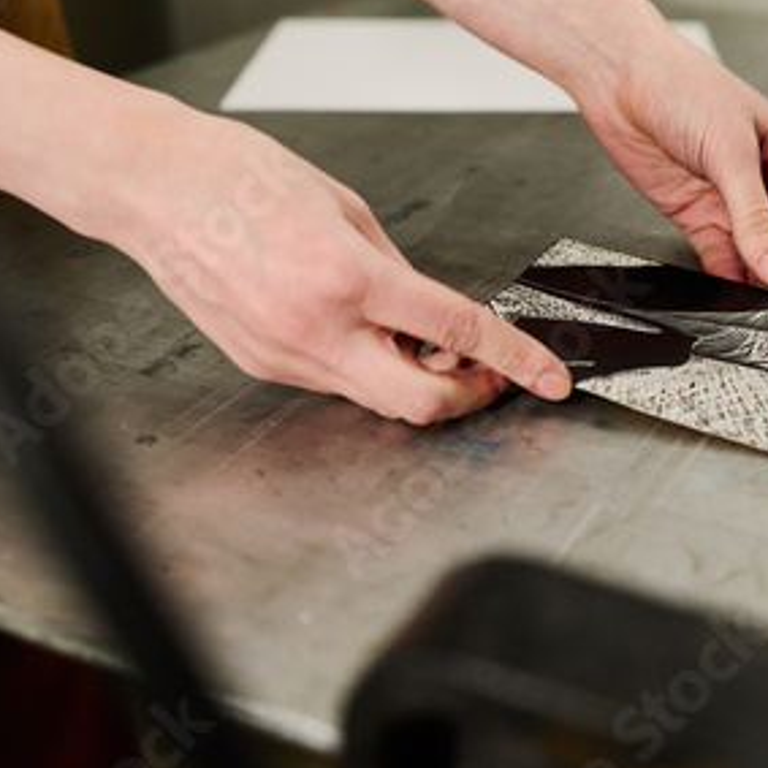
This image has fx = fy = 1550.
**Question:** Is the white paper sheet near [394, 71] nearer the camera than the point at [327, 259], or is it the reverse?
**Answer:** The point at [327, 259].

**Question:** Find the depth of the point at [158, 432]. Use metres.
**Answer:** 0.532 metres.

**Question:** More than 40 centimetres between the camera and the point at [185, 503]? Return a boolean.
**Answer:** True

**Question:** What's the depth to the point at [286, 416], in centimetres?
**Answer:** 54.1 centimetres.

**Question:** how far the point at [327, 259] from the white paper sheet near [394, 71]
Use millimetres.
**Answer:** 407 millimetres.

